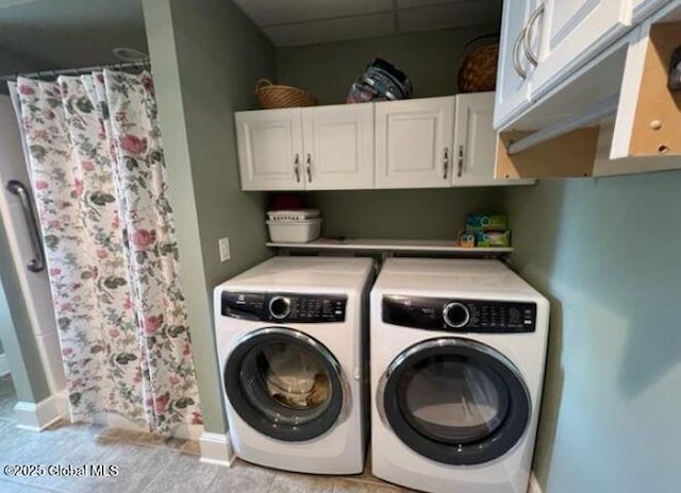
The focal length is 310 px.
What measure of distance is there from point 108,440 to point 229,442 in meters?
0.80

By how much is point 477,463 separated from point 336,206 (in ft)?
5.39

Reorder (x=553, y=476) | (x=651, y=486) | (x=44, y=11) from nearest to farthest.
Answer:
(x=651, y=486) < (x=553, y=476) < (x=44, y=11)

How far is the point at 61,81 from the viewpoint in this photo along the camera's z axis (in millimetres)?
1473

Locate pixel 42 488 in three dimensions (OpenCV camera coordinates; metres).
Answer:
(-1.47, 1.19, 1.51)

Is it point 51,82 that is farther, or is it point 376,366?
point 51,82

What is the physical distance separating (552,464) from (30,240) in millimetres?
2841

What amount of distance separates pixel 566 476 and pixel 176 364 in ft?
5.96

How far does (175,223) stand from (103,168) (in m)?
0.52

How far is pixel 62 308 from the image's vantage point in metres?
1.69

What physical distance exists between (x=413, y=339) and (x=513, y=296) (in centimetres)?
42

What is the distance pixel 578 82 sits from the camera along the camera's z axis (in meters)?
0.57

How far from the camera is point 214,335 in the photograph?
1537 mm

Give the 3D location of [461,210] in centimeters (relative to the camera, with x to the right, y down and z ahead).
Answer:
(81, -24, 205)

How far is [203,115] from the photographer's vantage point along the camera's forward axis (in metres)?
1.46

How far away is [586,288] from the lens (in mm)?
1016

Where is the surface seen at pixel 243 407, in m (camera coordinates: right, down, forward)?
(-0.47, 0.78, 1.49)

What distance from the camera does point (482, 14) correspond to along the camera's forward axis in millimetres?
1753

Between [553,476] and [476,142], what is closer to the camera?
[553,476]

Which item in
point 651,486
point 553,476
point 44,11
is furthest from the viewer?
point 44,11

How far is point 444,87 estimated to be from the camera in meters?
1.98

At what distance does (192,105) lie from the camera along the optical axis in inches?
54.2
